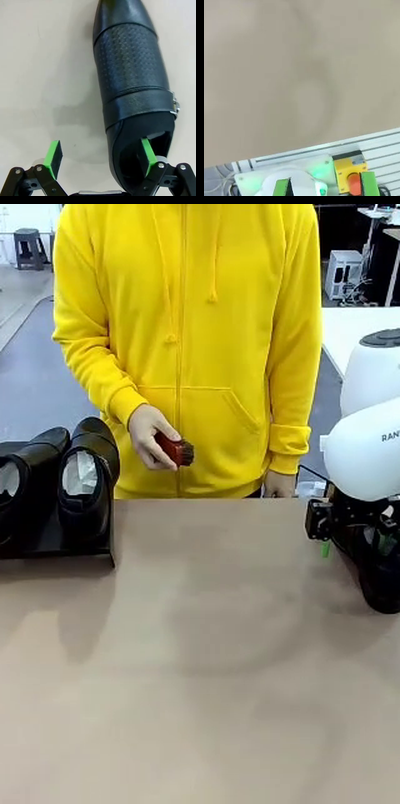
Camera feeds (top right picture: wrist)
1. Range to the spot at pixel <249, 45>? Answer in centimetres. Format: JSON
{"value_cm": 38.7}
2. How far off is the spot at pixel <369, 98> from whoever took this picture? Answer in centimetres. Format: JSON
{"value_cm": 42.8}
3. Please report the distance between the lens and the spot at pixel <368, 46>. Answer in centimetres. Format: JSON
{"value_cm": 39.8}
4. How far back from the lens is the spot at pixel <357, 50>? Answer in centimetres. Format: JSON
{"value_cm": 39.9}
